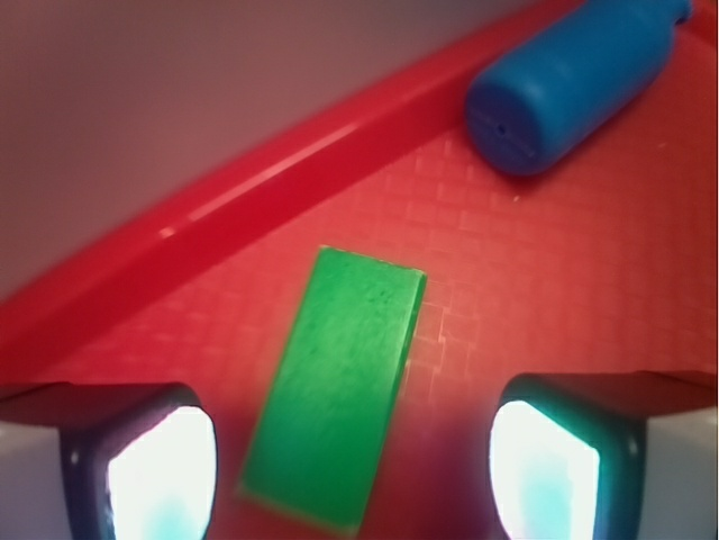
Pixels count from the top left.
- Find the distance between the smooth blue bottle toy and the camera. Answer in millimetres. Digits only.
= 109
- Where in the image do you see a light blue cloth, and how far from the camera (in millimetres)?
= not visible
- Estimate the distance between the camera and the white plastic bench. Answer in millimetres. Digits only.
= can't see any white plastic bench
- How far does the spot at (704, 239) lie from the point of view of this shot? Answer in millimetres. Digits only.
= 123
